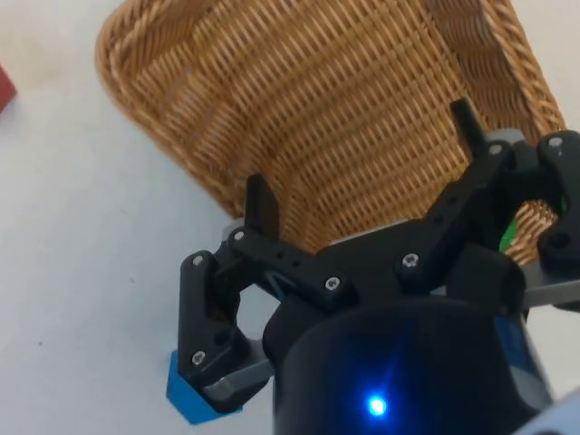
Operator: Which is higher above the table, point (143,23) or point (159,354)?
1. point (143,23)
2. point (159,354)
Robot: 1
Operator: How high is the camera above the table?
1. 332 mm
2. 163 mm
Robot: 1
